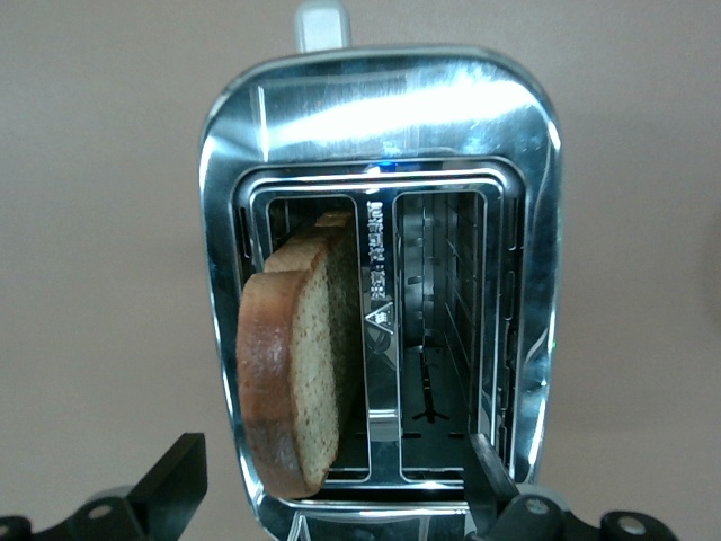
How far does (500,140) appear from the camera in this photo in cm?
16.6

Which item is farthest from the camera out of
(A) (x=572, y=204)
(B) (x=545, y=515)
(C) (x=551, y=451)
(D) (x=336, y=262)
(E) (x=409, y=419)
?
(C) (x=551, y=451)

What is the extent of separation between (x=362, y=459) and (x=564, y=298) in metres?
0.243

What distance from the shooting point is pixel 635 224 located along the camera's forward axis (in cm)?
35.1

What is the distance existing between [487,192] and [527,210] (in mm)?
18

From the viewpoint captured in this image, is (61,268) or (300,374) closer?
(300,374)

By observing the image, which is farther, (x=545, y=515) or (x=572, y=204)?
(x=572, y=204)

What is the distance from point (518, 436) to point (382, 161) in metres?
0.140

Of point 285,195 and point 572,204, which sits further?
point 572,204

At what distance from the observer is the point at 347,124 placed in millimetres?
166

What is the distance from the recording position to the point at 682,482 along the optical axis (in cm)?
41.2

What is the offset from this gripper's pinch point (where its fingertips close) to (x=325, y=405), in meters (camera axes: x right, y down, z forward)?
(-0.007, -0.004, 0.031)

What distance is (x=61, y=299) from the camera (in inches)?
15.70

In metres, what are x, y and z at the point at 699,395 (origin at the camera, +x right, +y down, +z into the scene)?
(0.300, 0.107, 0.387)

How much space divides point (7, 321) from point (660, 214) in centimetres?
58.5

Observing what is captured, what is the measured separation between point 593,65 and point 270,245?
0.946 feet

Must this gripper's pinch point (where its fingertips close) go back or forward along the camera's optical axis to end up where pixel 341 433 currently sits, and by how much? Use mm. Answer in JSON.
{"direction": "forward", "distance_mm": 55}

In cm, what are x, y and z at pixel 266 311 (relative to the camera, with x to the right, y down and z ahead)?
(-3.4, 1.3, 15.2)

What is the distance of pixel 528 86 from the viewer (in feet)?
0.534

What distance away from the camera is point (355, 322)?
0.752 feet

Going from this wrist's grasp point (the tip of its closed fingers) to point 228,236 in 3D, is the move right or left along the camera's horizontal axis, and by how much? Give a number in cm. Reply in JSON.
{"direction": "left", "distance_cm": 4.7}

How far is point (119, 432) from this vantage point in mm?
435

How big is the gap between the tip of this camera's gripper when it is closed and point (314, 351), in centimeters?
3.6

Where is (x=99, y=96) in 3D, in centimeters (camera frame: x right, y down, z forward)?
(-21.2, -14.4, 34.8)

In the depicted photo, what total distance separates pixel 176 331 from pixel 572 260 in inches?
13.97

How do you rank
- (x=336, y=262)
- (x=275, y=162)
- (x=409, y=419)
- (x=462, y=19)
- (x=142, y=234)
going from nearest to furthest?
(x=275, y=162)
(x=336, y=262)
(x=409, y=419)
(x=462, y=19)
(x=142, y=234)

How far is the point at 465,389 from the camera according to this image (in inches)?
9.38
